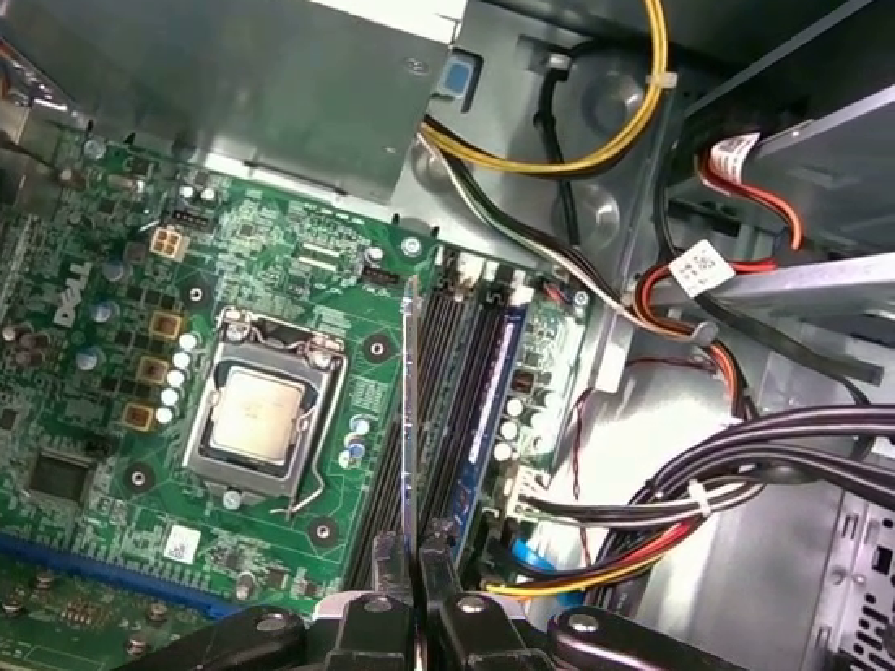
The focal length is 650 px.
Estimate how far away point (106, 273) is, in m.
0.250
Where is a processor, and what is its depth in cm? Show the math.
Pixel: (255, 415)
Opposite edges: (214, 405), (294, 426)
Apparent size = sqrt((294 - 214)**2 + (426 - 405)**2) = 83 px
True size ~ 3.2 cm
Depth = focal length * true size / apparent size = 650 * 3.2 / 83 = 25.1 cm
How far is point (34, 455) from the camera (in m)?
0.249
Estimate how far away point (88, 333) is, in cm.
25.4
